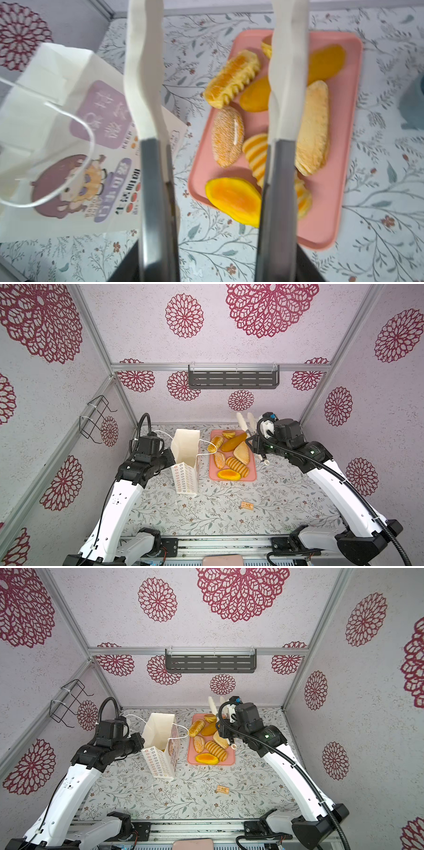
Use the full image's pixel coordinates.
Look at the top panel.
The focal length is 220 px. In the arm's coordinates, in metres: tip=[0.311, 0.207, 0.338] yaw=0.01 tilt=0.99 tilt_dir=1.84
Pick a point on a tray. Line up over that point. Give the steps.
Tray: at (346, 107)
Spot straight below the gripper: (214, 233)
Gap right in the image ≈ 0.134 m
Gap up in the image ≈ 0.183 m
Image right, in the arm's axes = (cos(yaw), sin(yaw)) = (cos(0.01), sin(0.01)) = (1.000, 0.010)
Image up, in the arm's axes = (-sin(yaw), cos(yaw)) = (-0.010, 1.000)
Move = gap right × image right + gap up × image up = 0.134 × (1.000, 0.010) + 0.183 × (-0.010, 1.000) = (0.132, 0.184) m
Goal = tip + move = (0.311, 0.207) + (0.132, 0.184) = (0.443, 0.391) m
Length of the move = √(0.132² + 0.184²) = 0.226 m
Already lined up (within 0.02 m)? 0.226 ≥ 0.02, so no
